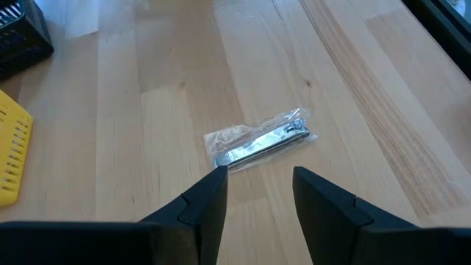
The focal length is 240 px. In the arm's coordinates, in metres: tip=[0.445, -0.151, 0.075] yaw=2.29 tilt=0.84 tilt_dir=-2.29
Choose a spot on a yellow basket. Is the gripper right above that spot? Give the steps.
Yellow basket: pixel (15, 118)
Where the gripper would land: (266, 207)
Error right in the image: about -0.225 m
Error up in the image: about 0.080 m
Image right, in the arm's axes = (cos(yaw), sin(yaw)) = (cos(2.29), sin(2.29)) = (-0.659, 0.752)
Image up, in the arm's axes = (-sin(yaw), cos(yaw)) = (-0.752, -0.659)
Move = error right * image right + error up * image up = -0.225 * (-0.659, 0.752) + 0.080 * (-0.752, -0.659) = (0.088, -0.222) m
Target = tip + move = (0.445, -0.151) + (0.088, -0.222) = (0.533, -0.373) m
Length of the move = sqrt(0.088^2 + (-0.222)^2) = 0.239 m
Lined up (within 0.02 m)? 0.239 >= 0.02, so no
